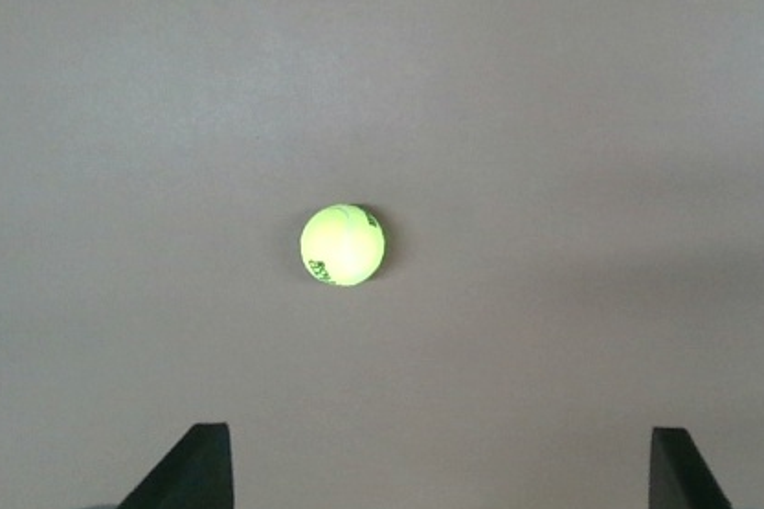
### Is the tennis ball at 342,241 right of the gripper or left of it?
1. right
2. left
2.

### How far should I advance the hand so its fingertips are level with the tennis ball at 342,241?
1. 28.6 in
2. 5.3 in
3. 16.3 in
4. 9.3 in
3.

